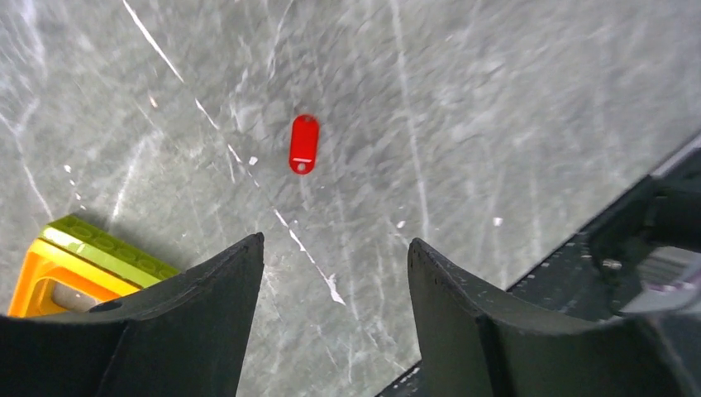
Is the red tag @ (303, 143) sitting left or right of the fingertips? Answer: left
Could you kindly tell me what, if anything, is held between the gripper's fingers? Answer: Nothing
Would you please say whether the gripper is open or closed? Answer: The gripper is open.
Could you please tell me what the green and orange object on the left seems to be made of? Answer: Probably plastic
